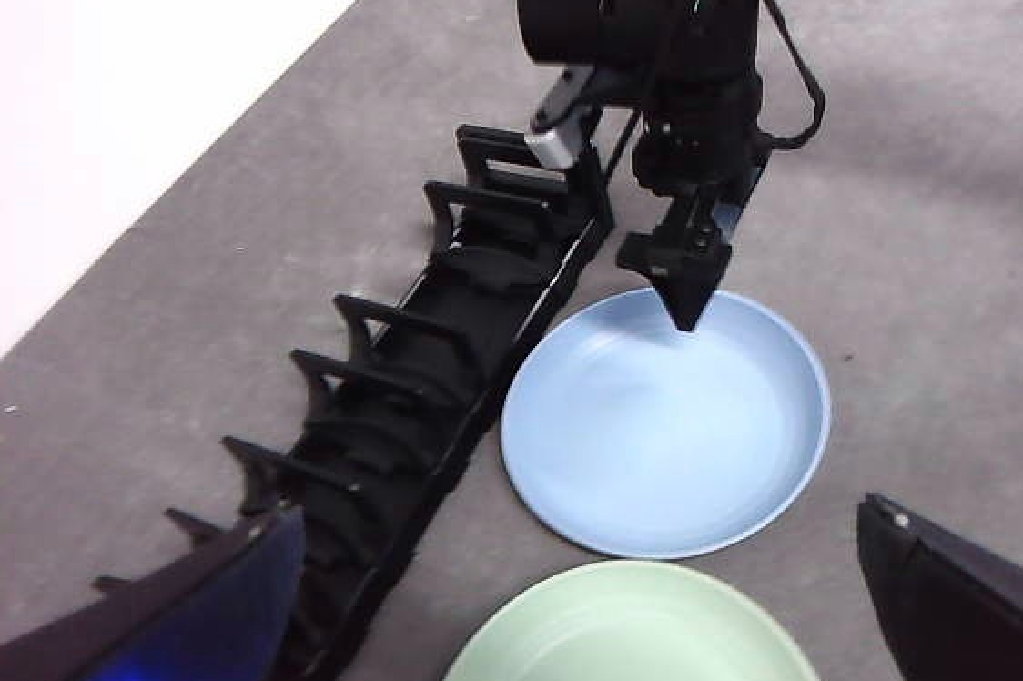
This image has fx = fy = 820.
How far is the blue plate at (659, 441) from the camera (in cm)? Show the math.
Physical size ≈ 20.4 cm
Opposite edges: (501, 424), (829, 424)
Size in pixels = 829 − 501 = 328 px
Distance from the camera = focal length × physical size ÷ size in pixels = 820 × 20.4 ÷ 328 = 51.0 cm
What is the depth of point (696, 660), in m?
0.432
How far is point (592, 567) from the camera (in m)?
0.453
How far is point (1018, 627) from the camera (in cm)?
9.3
